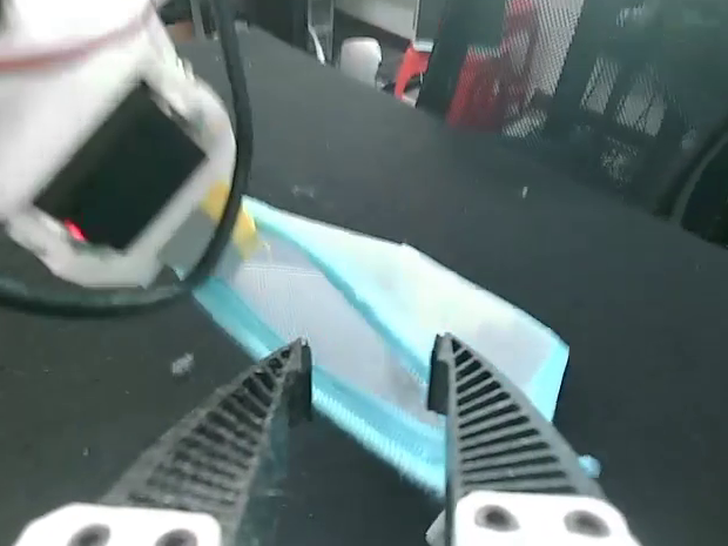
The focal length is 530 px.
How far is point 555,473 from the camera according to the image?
3.35 inches

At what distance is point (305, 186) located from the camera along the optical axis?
41.5cm

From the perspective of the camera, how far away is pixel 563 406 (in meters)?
0.285

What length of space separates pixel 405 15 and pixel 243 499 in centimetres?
227.4

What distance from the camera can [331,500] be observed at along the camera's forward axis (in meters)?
0.243

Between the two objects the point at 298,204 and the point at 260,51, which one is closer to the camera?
the point at 298,204

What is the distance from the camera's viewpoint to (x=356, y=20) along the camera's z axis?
2223 millimetres

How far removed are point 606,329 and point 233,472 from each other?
0.294m

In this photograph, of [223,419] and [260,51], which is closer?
[223,419]

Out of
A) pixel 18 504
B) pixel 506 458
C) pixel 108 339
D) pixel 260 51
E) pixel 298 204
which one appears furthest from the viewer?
pixel 260 51

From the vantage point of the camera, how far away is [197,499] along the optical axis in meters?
0.080

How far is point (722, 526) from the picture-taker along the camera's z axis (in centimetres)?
24.5

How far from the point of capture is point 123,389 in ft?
0.909

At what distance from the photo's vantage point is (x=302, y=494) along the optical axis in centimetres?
24.4

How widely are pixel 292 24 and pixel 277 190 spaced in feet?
5.907

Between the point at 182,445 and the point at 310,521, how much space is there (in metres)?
0.168

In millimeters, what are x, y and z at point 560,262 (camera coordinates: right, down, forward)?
(135, -7, 367)

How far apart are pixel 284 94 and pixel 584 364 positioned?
1.231 feet

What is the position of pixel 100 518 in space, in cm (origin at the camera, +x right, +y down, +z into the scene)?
(-3.6, 3.4, 7.3)

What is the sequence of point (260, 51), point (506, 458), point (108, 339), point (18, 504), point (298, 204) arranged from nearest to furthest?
point (506, 458) < point (18, 504) < point (108, 339) < point (298, 204) < point (260, 51)

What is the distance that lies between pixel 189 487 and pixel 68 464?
0.207m

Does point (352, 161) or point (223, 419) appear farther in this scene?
point (352, 161)

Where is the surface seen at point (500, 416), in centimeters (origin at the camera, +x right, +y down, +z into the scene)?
(2.5, 2.6, 9.7)
